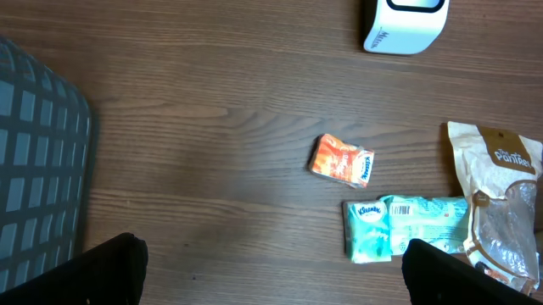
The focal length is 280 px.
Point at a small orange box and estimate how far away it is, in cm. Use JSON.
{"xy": [342, 161], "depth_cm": 34.8}
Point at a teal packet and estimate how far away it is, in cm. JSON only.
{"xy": [365, 214], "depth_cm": 34.6}
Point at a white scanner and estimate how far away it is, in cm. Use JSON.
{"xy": [404, 29], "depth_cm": 34.1}
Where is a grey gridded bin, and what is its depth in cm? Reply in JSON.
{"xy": [44, 107], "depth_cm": 23.9}
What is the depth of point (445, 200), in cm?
35.6
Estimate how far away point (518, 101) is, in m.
0.40
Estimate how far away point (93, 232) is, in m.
0.35
